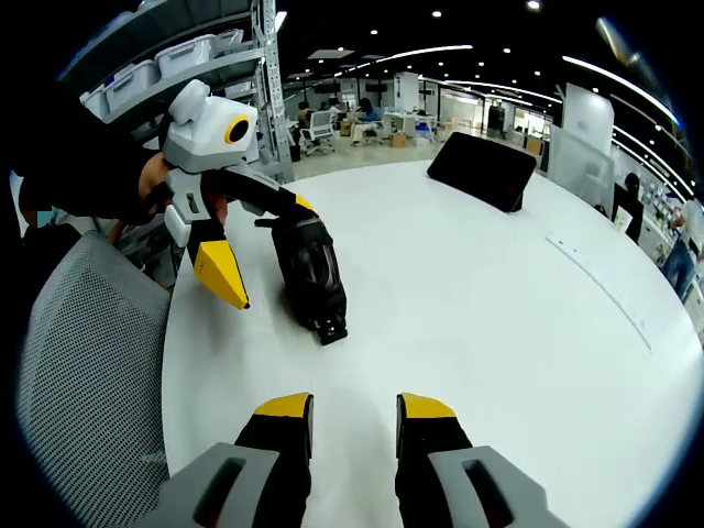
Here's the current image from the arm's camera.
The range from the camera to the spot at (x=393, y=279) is 245 millimetres.
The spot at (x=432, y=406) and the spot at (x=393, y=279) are 169 millimetres apart.
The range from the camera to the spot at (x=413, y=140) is 3354 millimetres.
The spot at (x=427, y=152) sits 3073 millimetres from the camera.
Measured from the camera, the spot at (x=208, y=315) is 229 millimetres away.
